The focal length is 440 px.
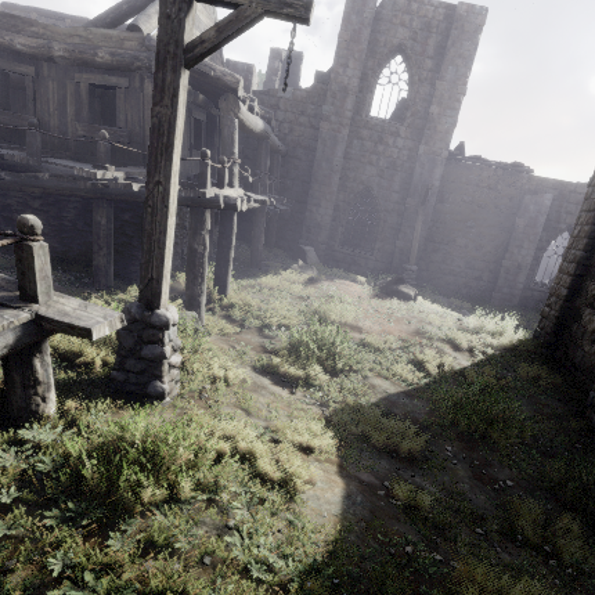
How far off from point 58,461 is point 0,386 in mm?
1710

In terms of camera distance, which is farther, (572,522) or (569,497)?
(569,497)

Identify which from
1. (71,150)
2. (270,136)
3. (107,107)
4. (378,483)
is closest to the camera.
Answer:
(378,483)

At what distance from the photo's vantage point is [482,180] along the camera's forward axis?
21759 millimetres

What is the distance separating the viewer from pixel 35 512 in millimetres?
3382

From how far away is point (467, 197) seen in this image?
21.9 m

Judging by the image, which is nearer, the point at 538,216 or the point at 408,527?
the point at 408,527

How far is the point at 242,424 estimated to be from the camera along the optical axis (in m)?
5.10

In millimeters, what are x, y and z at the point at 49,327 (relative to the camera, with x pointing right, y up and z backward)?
(-2300, -296, -4125)

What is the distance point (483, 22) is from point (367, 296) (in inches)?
544

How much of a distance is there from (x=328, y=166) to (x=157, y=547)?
2033cm

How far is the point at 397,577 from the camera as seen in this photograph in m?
3.38

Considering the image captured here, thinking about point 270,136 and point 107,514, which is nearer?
point 107,514

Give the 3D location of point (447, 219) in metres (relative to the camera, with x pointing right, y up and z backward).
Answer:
(7.33, 3.67, -22.17)

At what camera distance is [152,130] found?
5.11 m

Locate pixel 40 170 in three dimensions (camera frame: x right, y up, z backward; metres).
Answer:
(-5.41, 2.60, -9.82)

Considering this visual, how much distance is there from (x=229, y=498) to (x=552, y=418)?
25.2 feet

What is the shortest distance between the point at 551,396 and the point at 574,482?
347cm

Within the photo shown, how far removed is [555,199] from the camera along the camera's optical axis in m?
21.7

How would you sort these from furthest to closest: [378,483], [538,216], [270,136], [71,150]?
[538,216], [270,136], [71,150], [378,483]

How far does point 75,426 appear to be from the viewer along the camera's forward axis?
4491 mm

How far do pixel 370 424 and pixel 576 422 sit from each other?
4.61 metres

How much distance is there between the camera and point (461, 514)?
16.1ft
